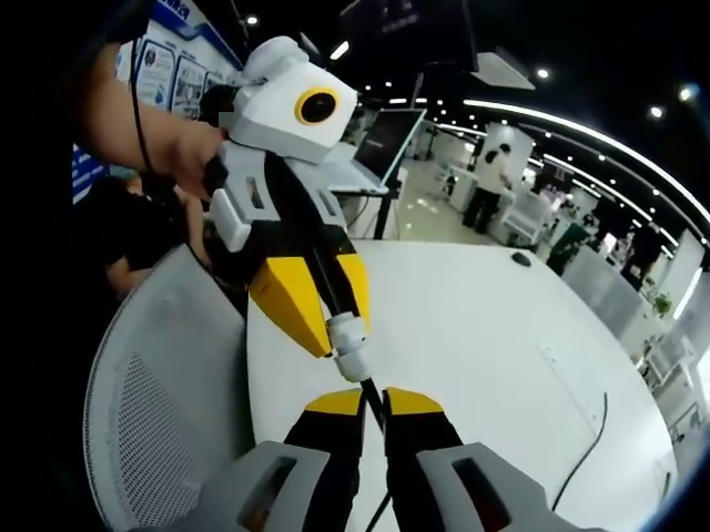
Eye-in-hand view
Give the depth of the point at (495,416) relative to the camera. 281 mm.
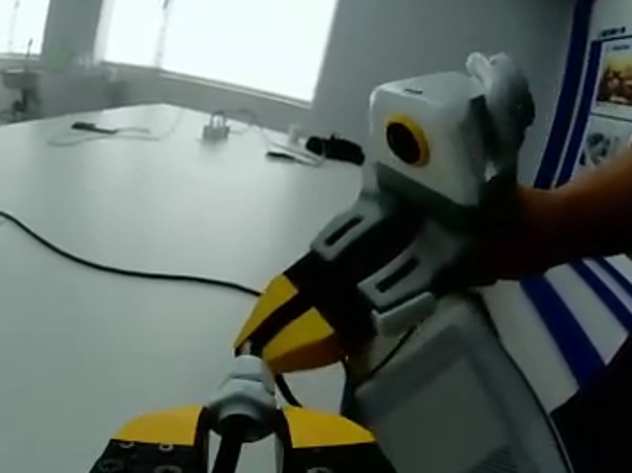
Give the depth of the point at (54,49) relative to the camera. 2434 mm.
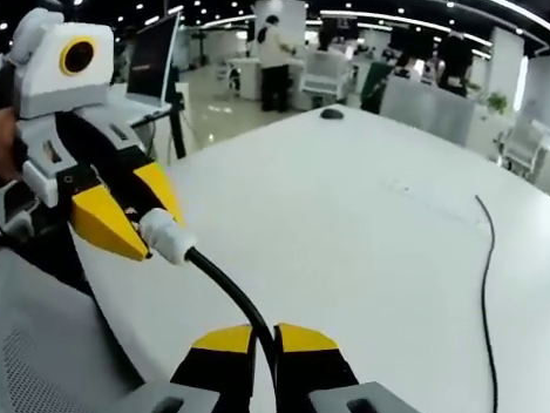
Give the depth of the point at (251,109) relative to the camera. 3682 mm.
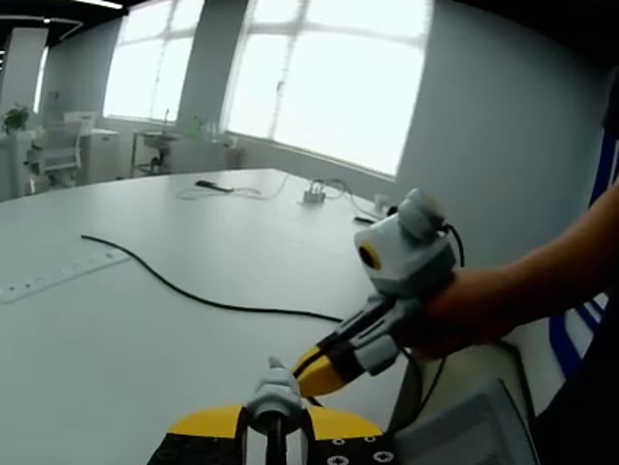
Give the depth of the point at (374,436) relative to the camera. 79 mm.
